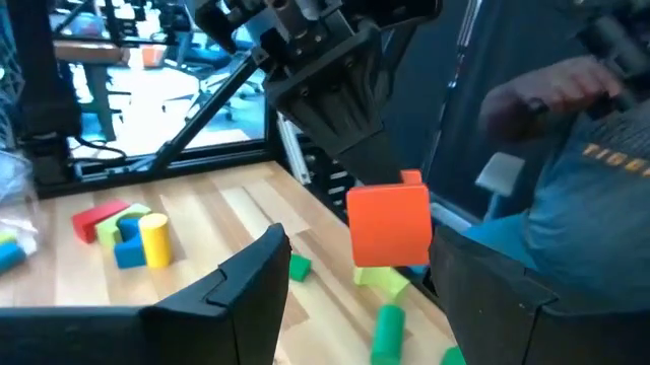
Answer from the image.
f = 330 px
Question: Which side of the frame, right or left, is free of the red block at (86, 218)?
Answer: right

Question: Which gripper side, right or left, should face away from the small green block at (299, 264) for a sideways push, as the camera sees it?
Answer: right

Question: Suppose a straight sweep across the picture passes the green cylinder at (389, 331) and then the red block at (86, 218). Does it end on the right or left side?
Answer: left

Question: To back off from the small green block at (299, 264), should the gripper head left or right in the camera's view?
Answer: right

